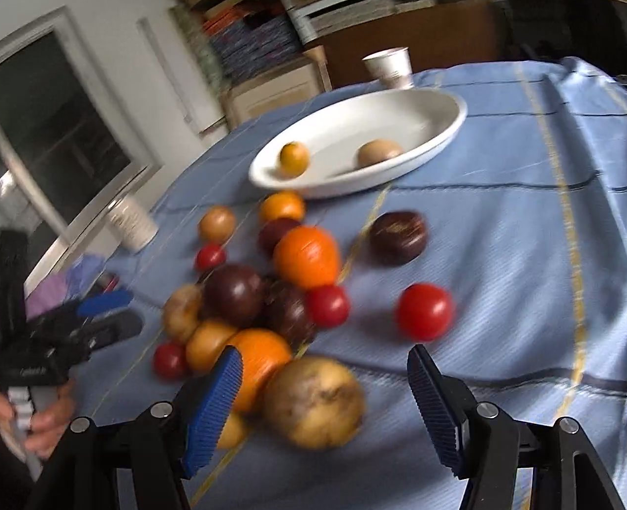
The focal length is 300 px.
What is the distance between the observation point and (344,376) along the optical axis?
12.7cm

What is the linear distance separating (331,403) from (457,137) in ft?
0.979

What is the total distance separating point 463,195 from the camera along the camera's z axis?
0.720ft

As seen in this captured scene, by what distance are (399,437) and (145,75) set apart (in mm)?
1763

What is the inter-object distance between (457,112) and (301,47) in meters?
1.401

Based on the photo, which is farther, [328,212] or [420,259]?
[328,212]

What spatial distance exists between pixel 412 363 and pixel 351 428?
0.040m

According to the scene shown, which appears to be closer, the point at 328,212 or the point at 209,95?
the point at 328,212

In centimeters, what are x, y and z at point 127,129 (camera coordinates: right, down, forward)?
(-95.3, -65.1, 124.2)

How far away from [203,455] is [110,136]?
5.460 feet

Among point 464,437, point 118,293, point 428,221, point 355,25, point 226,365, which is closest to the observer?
point 464,437

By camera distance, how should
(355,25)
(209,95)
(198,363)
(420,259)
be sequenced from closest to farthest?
1. (198,363)
2. (420,259)
3. (355,25)
4. (209,95)

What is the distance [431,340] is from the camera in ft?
0.463

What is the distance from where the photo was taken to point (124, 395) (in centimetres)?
20.8

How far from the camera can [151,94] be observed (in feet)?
4.146

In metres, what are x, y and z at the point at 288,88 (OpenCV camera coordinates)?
(-0.130, -0.829, 1.346)

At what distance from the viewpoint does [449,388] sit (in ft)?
0.265

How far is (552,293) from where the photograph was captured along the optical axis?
0.426 feet

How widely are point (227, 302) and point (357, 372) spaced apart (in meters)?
0.082

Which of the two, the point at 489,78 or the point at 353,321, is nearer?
the point at 353,321

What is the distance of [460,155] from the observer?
0.262 meters

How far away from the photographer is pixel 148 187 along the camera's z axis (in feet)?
4.405

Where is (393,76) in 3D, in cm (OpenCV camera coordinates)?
(13.1, -30.5, 43.9)
